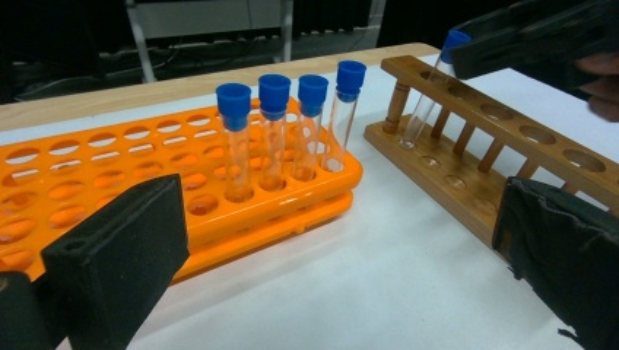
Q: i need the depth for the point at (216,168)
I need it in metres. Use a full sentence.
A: As far as I can tell, the point at (216,168) is 0.212m from the camera.
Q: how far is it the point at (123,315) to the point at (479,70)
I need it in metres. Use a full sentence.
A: The actual distance between the point at (123,315) and the point at (479,70) is close to 0.235m.
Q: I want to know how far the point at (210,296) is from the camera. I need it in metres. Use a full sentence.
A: Measured from the camera, the point at (210,296) is 0.193m away.
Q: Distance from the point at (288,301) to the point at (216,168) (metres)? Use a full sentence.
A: The point at (216,168) and the point at (288,301) are 0.097m apart.
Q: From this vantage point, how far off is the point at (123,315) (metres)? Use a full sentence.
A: The camera depth at the point at (123,315) is 0.062m.
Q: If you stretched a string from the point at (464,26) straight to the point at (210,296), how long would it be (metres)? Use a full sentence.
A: A string stretched from the point at (464,26) to the point at (210,296) would measure 0.264m.
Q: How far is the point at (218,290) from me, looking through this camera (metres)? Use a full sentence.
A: The z-distance from the camera to the point at (218,290) is 0.197m.
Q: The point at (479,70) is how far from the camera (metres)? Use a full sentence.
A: Looking through the camera, the point at (479,70) is about 0.212m away.
